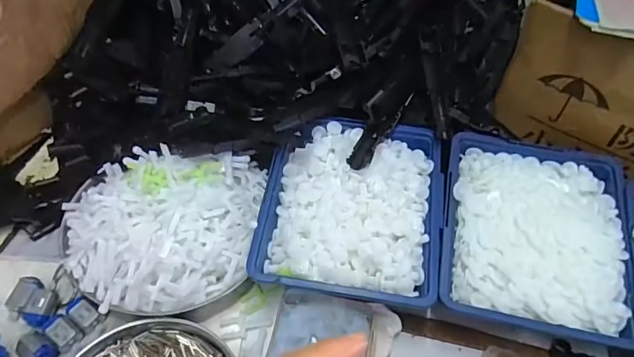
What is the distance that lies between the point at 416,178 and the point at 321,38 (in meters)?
0.16

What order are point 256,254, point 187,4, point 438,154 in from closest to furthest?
point 256,254, point 438,154, point 187,4

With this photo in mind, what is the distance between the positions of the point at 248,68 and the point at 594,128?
1.046ft

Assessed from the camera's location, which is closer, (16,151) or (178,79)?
(178,79)

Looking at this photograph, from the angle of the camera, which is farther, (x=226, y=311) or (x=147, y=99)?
(x=147, y=99)

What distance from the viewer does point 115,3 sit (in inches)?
17.90

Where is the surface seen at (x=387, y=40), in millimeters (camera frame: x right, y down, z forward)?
(68, -133, 428)

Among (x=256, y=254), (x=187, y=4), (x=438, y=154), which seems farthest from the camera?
(x=187, y=4)

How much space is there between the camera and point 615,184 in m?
0.37

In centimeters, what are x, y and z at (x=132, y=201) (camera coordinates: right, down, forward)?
(-14.7, 1.8, 35.4)

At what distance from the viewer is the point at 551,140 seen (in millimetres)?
431

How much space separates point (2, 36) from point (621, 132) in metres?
0.56

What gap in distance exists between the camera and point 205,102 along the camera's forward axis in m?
0.42

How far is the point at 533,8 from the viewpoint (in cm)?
37.4

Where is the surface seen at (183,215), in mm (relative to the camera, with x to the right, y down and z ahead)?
(-107, 30, 355)

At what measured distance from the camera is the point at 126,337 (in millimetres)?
334

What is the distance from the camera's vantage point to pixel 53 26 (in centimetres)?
46.3

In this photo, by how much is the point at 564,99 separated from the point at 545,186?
91 millimetres

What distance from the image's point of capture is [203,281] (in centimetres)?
34.8

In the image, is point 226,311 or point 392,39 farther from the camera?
point 392,39

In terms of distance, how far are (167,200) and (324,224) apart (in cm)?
12.9

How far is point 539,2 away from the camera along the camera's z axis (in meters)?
0.37

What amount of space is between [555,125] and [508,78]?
63 millimetres
